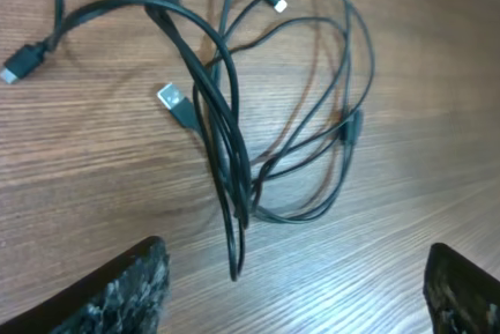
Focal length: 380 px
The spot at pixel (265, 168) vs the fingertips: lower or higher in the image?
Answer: higher
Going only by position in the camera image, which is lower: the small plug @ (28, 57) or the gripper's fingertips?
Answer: the gripper's fingertips
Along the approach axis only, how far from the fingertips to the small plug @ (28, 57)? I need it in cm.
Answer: about 11.0 centimetres
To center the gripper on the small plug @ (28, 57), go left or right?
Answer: left
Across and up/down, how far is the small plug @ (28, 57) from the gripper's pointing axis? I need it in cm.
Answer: left 13.6 centimetres / up 2.2 centimetres
